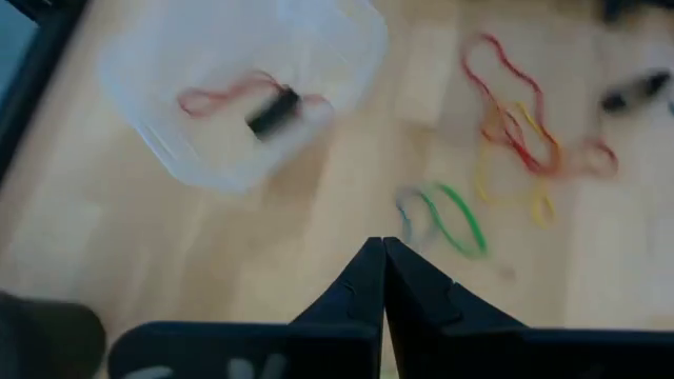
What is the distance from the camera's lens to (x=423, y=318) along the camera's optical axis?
2.47 inches

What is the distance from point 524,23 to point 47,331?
48.2 centimetres

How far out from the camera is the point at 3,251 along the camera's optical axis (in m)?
0.302

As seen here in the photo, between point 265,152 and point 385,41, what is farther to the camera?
point 385,41

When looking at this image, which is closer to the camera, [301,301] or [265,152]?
[301,301]

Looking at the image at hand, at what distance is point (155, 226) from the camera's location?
0.306 meters

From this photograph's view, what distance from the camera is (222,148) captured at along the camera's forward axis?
0.320 m

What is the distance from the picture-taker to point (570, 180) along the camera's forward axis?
1.031ft

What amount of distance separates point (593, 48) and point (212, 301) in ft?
1.448

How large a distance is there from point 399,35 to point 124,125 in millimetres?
285

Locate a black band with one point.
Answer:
(275, 110)

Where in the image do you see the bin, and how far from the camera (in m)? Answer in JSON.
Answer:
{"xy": [191, 126], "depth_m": 0.325}

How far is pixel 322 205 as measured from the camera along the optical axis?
0.310 meters

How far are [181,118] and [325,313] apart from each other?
320 millimetres

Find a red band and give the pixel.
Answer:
[222, 96]

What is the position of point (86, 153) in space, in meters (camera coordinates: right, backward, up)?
(-0.241, -0.321, 0.038)

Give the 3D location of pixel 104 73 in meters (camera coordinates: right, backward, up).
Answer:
(-0.236, -0.338, 0.120)

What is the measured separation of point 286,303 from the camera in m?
0.292

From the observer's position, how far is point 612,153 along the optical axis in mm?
320
